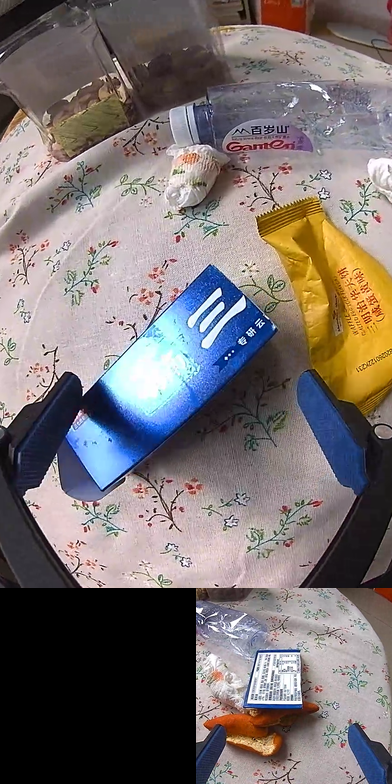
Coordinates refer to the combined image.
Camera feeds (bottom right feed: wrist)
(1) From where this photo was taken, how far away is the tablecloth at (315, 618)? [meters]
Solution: Close to 0.279 m.
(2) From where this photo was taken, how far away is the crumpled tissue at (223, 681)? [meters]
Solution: Close to 0.187 m.
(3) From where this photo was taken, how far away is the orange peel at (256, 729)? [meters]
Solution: Close to 0.170 m.
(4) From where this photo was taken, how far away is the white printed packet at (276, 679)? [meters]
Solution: Close to 0.177 m.
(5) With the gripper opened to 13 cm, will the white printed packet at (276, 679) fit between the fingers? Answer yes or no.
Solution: yes
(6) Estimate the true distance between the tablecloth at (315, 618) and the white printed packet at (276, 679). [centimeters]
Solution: 16.2 cm or so.
